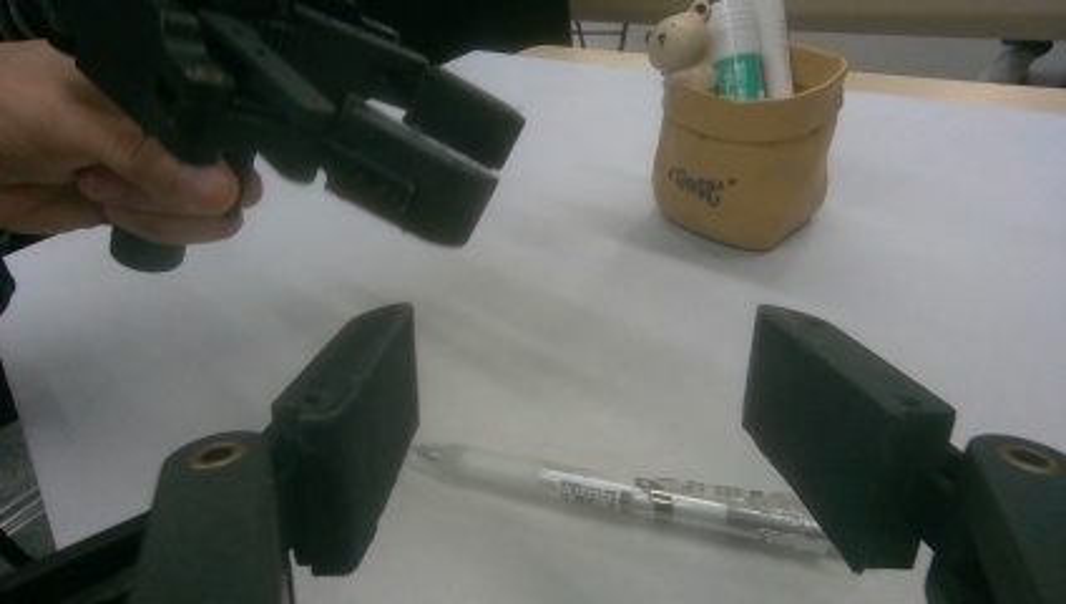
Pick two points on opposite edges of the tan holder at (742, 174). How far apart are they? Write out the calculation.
Real span: about 7.4 cm
Edges: (662, 130), (826, 155)
Span in pixels = sqrt((826 - 662)^2 + (155 - 130)^2) = 166 px
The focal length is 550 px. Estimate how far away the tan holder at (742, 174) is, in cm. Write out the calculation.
Distance = focal length * real span / span in pixels = 550 * 7.4 / 166 = 24.5 cm
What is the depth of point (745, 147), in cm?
23.5
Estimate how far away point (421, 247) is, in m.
0.322
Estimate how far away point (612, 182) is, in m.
0.347
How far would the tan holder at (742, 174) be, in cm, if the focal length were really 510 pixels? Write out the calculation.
Distance = focal length * real span / span in pixels = 510 * 7.4 / 166 = 22.7 cm
